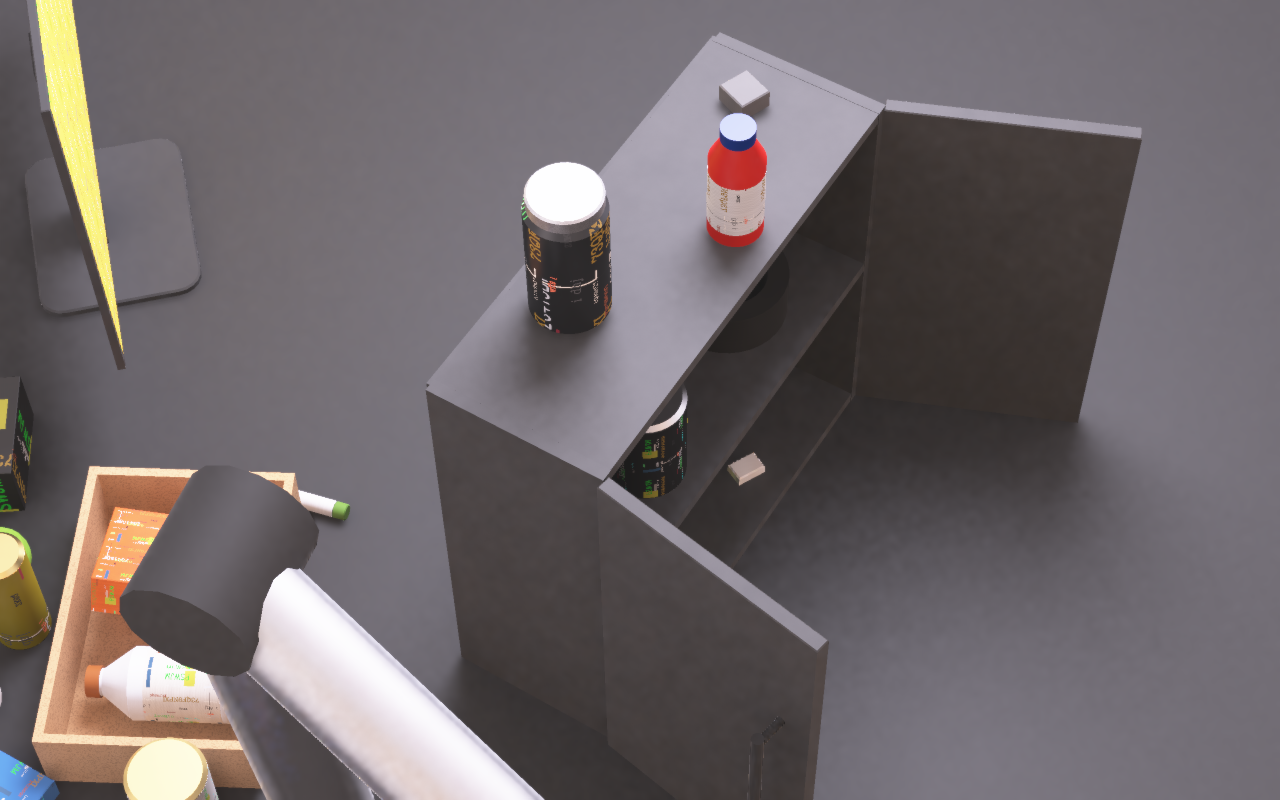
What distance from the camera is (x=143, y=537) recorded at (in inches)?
93.60

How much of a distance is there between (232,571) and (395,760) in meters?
0.175

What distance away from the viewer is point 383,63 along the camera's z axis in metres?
2.855

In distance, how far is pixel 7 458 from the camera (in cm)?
246.1

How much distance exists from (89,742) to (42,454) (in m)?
0.389

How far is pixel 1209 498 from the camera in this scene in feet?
8.203

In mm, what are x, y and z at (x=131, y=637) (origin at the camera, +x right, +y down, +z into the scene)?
(-487, 227, 2416)

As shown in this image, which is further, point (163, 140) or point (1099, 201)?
point (163, 140)

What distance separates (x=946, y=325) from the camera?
2.458 metres

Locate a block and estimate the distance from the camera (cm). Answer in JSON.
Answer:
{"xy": [744, 94], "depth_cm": 221.1}

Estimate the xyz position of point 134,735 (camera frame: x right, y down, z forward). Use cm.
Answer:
(-47.2, 31.3, 235.4)

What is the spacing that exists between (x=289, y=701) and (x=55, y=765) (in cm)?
61.2

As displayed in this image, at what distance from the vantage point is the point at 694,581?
1.979 meters

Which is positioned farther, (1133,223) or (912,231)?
(1133,223)

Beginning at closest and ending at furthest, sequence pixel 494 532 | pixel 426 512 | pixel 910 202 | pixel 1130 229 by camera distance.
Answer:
pixel 494 532, pixel 910 202, pixel 426 512, pixel 1130 229

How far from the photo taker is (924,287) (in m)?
2.416

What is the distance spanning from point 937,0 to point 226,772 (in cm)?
123.3

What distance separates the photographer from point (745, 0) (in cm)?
290.7
